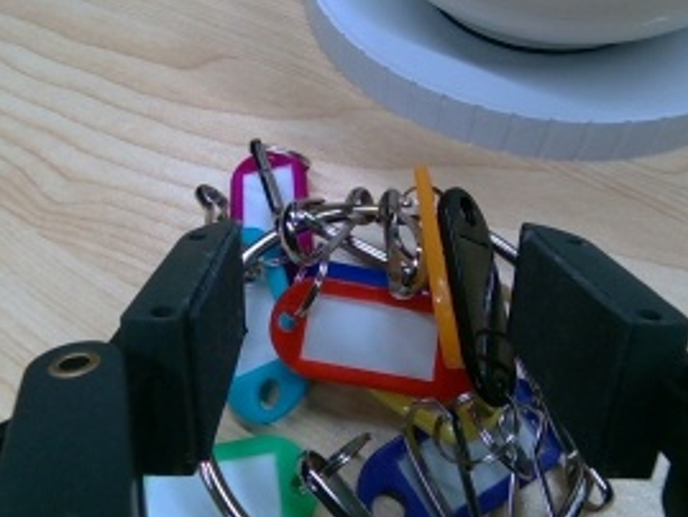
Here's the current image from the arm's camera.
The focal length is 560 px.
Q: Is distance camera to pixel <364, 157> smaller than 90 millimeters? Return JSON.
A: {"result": false}
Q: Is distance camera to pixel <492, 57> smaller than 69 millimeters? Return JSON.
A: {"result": false}
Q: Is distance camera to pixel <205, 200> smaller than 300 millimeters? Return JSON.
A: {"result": true}
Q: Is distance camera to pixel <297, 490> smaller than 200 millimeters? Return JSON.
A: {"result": true}
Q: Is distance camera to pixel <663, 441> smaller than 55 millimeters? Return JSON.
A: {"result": false}
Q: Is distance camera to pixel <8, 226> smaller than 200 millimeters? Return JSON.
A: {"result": true}
